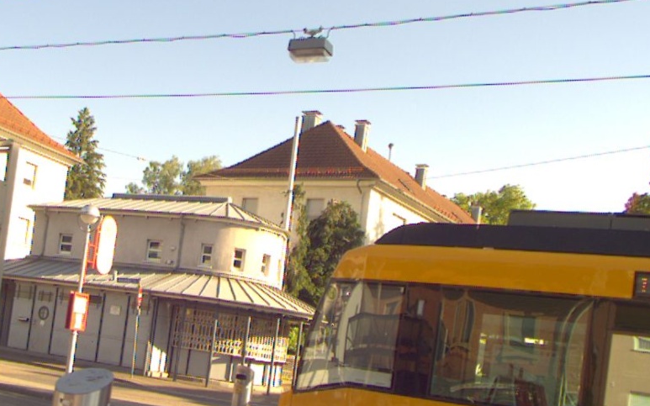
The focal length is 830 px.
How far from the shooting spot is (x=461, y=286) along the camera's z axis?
9991mm

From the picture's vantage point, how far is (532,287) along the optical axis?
9.74m

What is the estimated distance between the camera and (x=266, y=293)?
90.3 feet

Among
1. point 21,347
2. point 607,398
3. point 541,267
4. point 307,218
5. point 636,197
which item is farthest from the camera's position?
point 307,218

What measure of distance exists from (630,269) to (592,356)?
0.96 metres

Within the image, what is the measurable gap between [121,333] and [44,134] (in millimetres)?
22808

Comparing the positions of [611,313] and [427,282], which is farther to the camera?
[427,282]

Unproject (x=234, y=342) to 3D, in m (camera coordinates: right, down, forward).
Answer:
(-2.98, 4.41, 27.10)

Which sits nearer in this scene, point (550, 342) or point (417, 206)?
point (550, 342)

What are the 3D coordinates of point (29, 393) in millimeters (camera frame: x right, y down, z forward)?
(-5582, 3436, 14823)

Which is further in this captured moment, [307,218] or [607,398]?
[307,218]

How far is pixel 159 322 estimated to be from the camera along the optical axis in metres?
26.2

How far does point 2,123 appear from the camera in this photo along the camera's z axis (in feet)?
135

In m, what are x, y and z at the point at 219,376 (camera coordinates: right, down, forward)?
(-3.46, 5.45, 26.90)

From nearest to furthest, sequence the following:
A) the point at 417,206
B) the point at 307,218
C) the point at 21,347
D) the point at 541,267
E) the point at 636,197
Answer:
the point at 541,267 < the point at 21,347 < the point at 636,197 < the point at 307,218 < the point at 417,206

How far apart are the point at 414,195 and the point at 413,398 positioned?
137 ft

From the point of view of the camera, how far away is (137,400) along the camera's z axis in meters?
17.6

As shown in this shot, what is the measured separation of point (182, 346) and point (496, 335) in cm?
1866

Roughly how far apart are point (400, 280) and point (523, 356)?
1705mm

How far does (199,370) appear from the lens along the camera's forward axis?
88.0ft

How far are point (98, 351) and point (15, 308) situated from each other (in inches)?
160

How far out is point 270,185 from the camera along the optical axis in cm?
4532

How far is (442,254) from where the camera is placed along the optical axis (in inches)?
402
